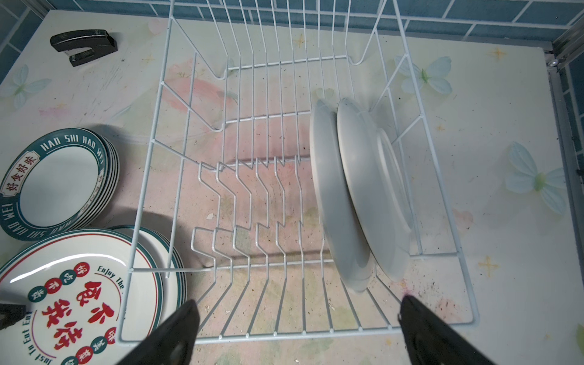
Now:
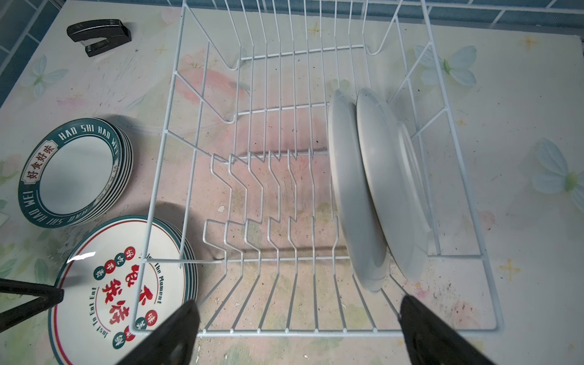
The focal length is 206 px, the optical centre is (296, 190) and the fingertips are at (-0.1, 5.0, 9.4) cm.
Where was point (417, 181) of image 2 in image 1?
[397, 184]
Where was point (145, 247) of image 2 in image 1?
[132, 257]
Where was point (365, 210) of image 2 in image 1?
[346, 213]
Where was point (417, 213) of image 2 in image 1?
[397, 214]
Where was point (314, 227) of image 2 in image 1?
[301, 232]
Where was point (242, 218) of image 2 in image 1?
[231, 225]
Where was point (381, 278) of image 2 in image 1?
[366, 278]
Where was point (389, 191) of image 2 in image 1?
[369, 194]
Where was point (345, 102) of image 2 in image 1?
[328, 111]
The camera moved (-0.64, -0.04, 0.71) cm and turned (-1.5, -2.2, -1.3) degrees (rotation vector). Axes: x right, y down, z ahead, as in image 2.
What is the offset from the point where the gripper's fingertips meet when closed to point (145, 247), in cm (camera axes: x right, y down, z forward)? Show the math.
Same point in image 1: (132, 257)
Lens distortion: small
With the camera's turn undone = (132, 257) rotated by (1.5, 2.2, 1.3) degrees = (144, 246)
Disparity in x = 144 - 145 = -1 px, too small to triangulate
Depth by eye ~ 21.1 cm
Right of the camera ~ -15.6 cm
Down from the camera ~ 5.4 cm
From the fingertips = (right, down, depth) - fingertips = (-15.6, 5.4, 21.1) - (-0.1, 5.0, 9.4) = (-15.5, 0.4, 11.7) cm
Between the fingers? no
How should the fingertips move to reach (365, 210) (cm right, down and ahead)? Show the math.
Same point in image 1: (346, 213)
Lens distortion: small
With the camera's turn undone = (346, 213) rotated by (1.5, 2.2, 1.3) degrees = (354, 209)
Disparity in x = 354 - 365 = -11 px
Pixels from centre = 354 - 296 = 58 px
Depth = (focal length * move right - pixels from centre * move ahead) / disparity = (206 * (-0.64) - 58 * 0.71) / (-11) = (-131.84 - 41.18) / (-11) = -173.02 / (-11) = 15.7 cm
Right of the camera = (x - centre x) * depth / focal length = (365 - 296) * 15.7 / 206 = 5.3 cm
Down from the camera = (y - centre y) * depth / focal length = (210 - 190) * 15.7 / 206 = 1.5 cm
From the fingertips = (right, down, depth) - fingertips = (5.3, 1.5, 15.7) - (-0.1, 5.0, 9.4) = (5.4, -3.5, 6.3) cm
Between the fingers? no
